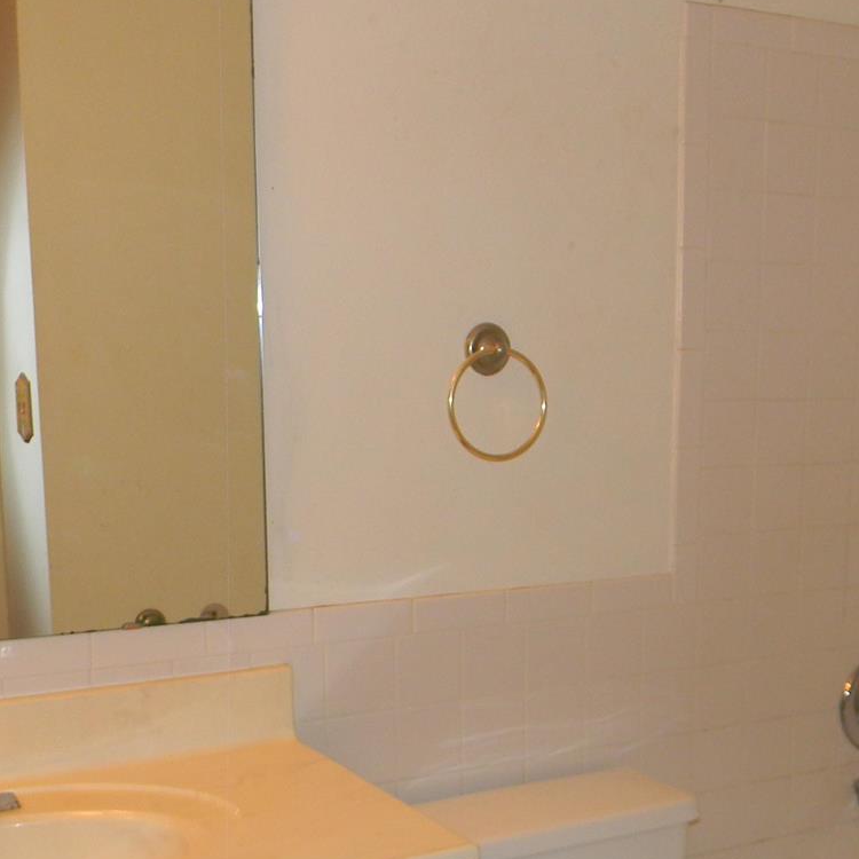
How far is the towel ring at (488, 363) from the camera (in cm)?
212.0
